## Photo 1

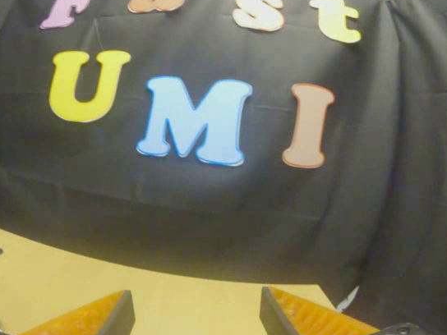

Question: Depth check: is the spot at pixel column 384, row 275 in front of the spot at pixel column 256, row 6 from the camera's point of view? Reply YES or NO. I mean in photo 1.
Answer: YES

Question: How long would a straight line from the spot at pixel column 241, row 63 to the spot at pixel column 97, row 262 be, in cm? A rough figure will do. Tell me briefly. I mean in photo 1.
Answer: About 86 centimeters.

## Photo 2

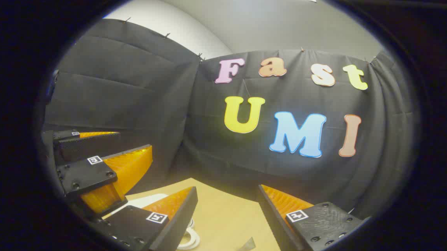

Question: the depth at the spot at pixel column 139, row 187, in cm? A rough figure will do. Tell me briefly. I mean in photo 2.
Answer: Close to 78 centimeters.

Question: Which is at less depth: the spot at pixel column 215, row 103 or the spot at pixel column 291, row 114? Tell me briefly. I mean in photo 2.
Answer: The spot at pixel column 291, row 114.

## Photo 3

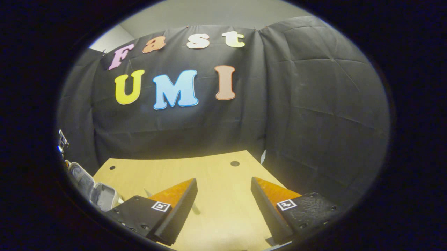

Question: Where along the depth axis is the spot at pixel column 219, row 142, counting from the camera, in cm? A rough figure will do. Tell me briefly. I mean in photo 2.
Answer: About 95 centimeters.

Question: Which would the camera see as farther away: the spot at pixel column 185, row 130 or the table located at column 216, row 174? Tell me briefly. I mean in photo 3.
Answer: The spot at pixel column 185, row 130 is farther.

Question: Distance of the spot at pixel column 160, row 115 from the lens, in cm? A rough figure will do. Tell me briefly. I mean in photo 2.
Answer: Its depth is about 96 centimeters.

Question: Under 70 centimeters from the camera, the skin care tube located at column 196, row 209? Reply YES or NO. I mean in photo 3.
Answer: YES

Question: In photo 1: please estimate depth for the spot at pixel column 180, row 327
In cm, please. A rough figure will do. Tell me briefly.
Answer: The depth is 45 centimeters.

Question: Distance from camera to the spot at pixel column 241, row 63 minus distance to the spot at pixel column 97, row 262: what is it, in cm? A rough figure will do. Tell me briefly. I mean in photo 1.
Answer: 23 centimeters farther.

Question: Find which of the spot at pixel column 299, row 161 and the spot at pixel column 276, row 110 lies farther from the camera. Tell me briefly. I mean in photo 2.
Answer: The spot at pixel column 276, row 110 lies farther out.

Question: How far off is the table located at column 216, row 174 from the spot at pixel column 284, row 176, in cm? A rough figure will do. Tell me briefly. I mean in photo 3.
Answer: Around 59 centimeters.

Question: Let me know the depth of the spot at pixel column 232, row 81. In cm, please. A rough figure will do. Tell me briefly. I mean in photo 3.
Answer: The camera is 81 centimeters from the spot at pixel column 232, row 81.

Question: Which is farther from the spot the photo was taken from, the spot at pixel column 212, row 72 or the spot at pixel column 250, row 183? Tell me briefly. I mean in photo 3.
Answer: The spot at pixel column 212, row 72 lies farther out.

